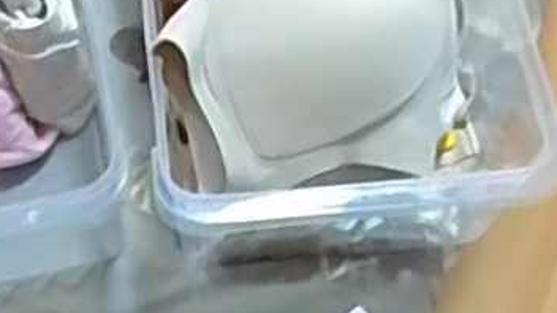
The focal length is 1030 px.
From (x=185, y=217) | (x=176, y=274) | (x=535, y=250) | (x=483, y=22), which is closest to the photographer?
(x=185, y=217)

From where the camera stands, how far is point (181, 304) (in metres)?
0.623

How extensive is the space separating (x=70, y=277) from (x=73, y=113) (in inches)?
4.34

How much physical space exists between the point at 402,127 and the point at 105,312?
0.210m

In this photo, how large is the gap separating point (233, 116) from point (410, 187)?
4.25 inches

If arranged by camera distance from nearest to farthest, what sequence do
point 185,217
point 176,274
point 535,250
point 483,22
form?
point 185,217 → point 176,274 → point 483,22 → point 535,250

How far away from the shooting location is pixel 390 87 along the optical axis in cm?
58.8

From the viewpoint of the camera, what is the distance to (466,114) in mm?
671

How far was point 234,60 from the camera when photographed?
0.578m

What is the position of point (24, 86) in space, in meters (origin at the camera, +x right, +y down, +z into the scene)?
(-0.159, -0.044, 0.634)

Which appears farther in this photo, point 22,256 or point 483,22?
point 483,22

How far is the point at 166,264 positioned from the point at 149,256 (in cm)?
1.3

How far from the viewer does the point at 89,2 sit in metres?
0.758

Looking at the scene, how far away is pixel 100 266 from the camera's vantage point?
64.4 cm

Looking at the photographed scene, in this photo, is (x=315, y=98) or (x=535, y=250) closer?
(x=315, y=98)

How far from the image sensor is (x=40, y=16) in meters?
0.599

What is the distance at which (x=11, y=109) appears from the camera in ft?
2.076

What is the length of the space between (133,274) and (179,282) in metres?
0.029

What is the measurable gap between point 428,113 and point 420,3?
6.4 cm

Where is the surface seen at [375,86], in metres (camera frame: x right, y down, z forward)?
(0.055, -0.040, 0.586)

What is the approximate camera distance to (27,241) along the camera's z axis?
0.647 meters

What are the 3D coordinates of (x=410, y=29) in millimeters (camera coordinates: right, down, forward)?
(76, -74, 596)

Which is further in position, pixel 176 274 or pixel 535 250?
pixel 535 250
